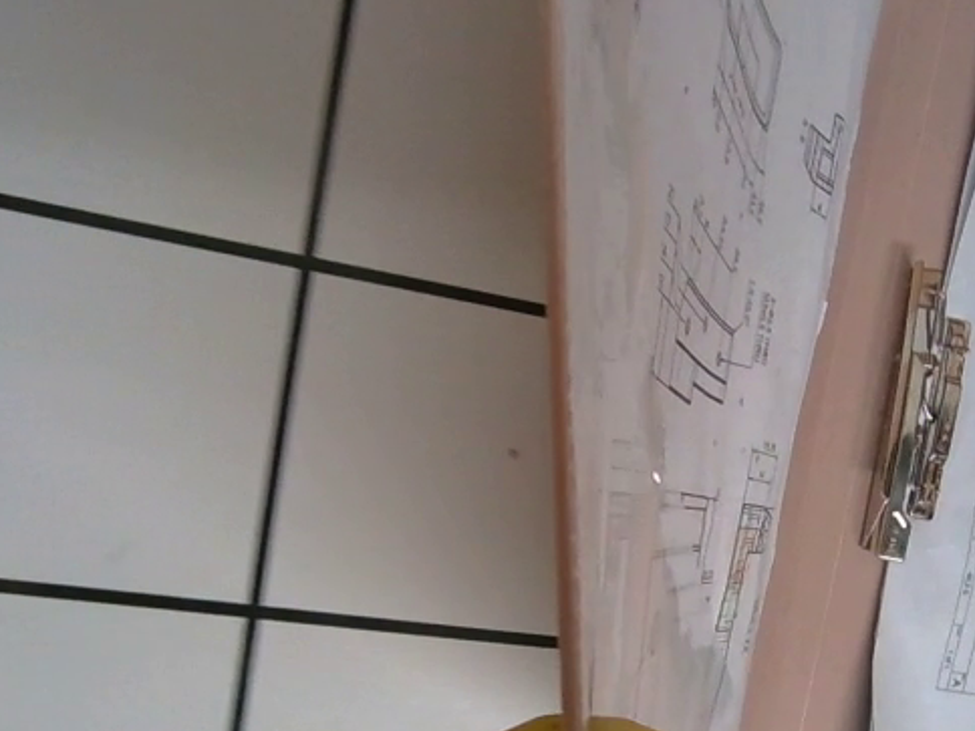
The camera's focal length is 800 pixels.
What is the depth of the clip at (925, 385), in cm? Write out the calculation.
Actual size ≈ 9.5 cm
Edge pixels: (892, 560), (944, 289)
Size in the image = √((944 - 892)² + (560 - 289)²) = 276 px
Distance from the camera = focal length · actual size / size in the image = 800 · 9.5 / 276 = 27.5 cm
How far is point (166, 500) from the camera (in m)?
0.219
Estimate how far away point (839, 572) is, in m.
0.270
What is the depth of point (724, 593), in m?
0.238
